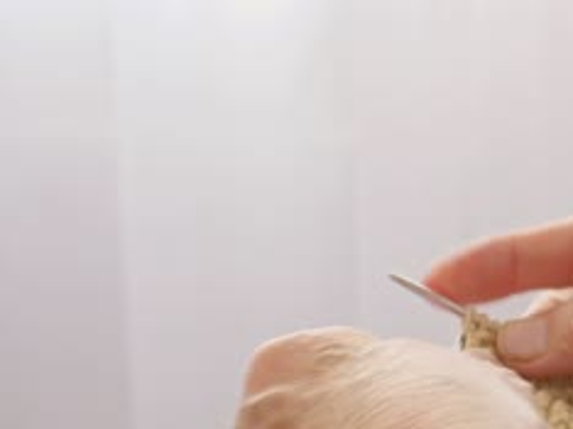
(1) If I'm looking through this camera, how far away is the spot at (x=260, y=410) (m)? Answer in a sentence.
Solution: In camera coordinates, the spot at (x=260, y=410) has a depth of 0.562 metres.
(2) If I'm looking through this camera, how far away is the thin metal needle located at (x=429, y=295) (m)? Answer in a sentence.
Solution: In camera coordinates, the thin metal needle located at (x=429, y=295) has a depth of 0.638 metres.
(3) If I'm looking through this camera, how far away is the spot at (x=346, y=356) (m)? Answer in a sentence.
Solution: In camera coordinates, the spot at (x=346, y=356) has a depth of 0.567 metres.
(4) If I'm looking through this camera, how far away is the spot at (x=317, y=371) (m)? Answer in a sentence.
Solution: In camera coordinates, the spot at (x=317, y=371) has a depth of 0.565 metres.
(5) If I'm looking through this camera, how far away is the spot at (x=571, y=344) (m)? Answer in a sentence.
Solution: In camera coordinates, the spot at (x=571, y=344) has a depth of 0.624 metres.
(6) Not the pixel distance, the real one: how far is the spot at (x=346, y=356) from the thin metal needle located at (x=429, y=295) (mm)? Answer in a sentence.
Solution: The estimated distance from the thin metal needle located at (x=429, y=295) to the spot at (x=346, y=356) is 75 millimetres.
